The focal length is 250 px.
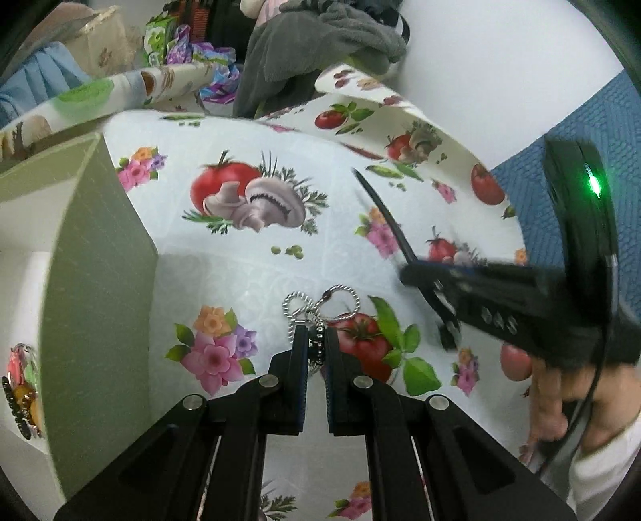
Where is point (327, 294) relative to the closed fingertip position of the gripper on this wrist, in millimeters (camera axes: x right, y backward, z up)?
(10, -54, 15)

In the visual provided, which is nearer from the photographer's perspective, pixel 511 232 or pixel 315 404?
pixel 315 404

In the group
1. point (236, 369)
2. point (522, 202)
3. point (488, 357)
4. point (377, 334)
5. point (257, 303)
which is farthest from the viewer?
point (522, 202)

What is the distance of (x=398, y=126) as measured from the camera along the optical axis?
0.382 meters

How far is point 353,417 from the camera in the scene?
2.53 inches

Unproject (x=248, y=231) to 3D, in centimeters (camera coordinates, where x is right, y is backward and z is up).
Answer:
(-5.0, -17.9, 2.8)

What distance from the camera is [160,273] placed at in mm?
146

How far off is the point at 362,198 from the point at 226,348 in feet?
0.604

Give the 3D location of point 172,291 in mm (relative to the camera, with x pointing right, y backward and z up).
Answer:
(-95, -145, -15)

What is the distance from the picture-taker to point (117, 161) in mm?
163

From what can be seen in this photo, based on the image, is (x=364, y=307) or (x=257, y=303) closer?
(x=257, y=303)

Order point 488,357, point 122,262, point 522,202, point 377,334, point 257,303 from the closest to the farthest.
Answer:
point 122,262, point 257,303, point 377,334, point 488,357, point 522,202

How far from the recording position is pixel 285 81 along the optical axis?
0.483 metres

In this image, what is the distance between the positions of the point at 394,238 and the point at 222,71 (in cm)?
105.7

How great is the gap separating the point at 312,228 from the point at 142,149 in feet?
0.613

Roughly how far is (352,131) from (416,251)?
1.038 ft

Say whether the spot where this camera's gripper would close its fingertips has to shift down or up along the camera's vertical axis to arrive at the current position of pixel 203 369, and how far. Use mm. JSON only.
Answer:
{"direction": "down", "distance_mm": 28}

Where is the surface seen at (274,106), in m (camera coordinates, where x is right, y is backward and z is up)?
(-0.118, -0.594, 0.467)

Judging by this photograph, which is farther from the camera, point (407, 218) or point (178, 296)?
point (407, 218)

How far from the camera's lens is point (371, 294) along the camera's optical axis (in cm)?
20.0

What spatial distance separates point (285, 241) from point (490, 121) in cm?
51.3

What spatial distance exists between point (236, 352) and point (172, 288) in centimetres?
6.1

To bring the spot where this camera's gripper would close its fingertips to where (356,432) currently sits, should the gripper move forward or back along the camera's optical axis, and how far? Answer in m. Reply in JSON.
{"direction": "back", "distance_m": 0.068}

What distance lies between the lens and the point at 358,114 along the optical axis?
1.419 ft

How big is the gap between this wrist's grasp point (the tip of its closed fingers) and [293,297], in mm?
48

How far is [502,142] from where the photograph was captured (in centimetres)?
33.7

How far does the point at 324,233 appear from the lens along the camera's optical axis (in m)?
0.205
